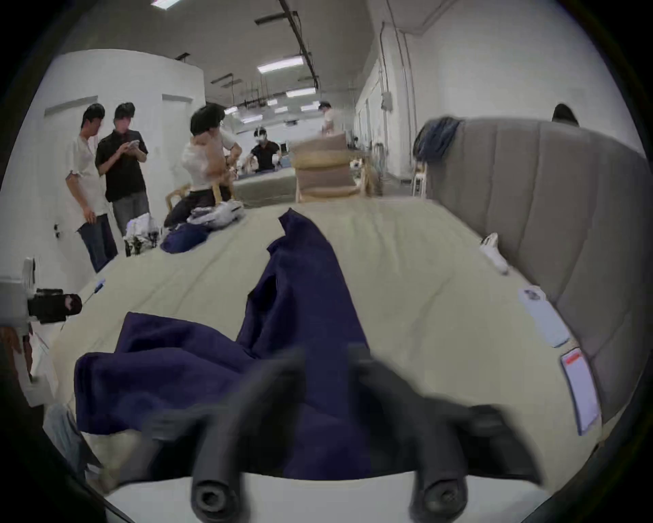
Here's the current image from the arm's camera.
(1) Need depth of the surface at <409, 299> from the camera. (Unit: inches) Leave out the unit.
Solution: 12
(2) The surface at <407, 165> from the surface at <409, 299>, distance? (Unit: inches) Leave out the unit.
Solution: 139
(3) Taking the surface at <437, 346> as the closer one, how much farther is the surface at <383, 246>? (Unit: inches) Leave out the unit.
Solution: 10
